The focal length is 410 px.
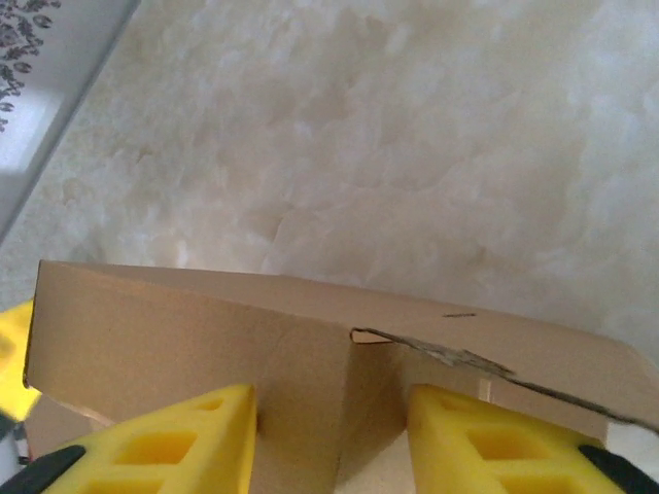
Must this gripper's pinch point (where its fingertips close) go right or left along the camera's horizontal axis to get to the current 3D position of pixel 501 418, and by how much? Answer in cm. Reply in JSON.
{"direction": "right", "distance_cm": 3.1}

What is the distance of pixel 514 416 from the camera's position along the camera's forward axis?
0.242 ft

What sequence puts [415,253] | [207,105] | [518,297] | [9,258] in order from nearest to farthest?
[518,297], [415,253], [207,105], [9,258]

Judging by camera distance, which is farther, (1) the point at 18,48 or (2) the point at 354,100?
(1) the point at 18,48

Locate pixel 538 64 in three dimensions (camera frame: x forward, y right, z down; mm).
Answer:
(190, 99, -89)

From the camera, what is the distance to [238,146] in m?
0.303

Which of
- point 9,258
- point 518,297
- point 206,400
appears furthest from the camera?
point 9,258

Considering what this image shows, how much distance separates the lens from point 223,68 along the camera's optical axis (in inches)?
12.09

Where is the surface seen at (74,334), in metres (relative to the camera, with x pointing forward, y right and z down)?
(0.141, -0.090, 0.029)

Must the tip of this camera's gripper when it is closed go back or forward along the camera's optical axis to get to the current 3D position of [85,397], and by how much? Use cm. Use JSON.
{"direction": "forward", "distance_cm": 4.1}

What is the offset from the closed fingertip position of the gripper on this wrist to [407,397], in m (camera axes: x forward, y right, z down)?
(0.005, 0.018, 0.000)

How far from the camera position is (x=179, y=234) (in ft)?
1.144

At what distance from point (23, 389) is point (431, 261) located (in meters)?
0.223

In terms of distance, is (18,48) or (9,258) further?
(9,258)

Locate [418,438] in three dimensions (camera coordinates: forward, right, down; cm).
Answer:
(8.3, 1.8, 3.9)

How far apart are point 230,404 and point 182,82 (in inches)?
12.79

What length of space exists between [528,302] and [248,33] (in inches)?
10.15

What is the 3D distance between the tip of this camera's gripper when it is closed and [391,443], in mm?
17

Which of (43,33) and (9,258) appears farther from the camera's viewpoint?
(9,258)

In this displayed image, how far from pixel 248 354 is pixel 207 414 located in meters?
0.024

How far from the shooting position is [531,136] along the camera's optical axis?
193 millimetres

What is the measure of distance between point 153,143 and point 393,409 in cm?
34.5

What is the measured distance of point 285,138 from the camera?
0.277m

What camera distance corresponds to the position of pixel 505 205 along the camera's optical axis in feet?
0.662

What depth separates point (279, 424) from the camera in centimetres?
8.9

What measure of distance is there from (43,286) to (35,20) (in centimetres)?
35.7

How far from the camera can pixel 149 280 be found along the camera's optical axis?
0.425 ft
